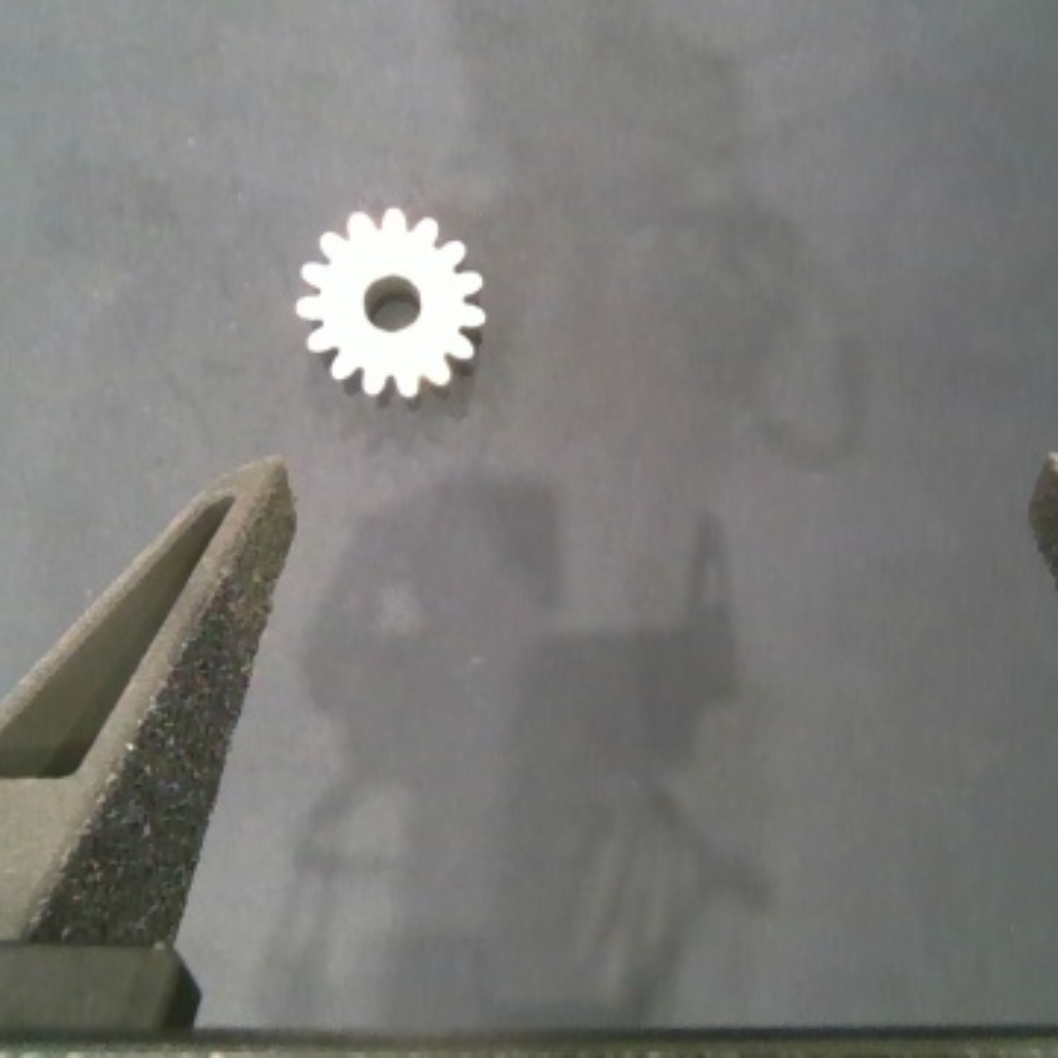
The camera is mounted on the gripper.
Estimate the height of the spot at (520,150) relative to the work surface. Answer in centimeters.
About 0.0 cm.

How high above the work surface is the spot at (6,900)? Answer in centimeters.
About 22.8 cm.

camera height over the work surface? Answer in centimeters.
About 29.7 cm.

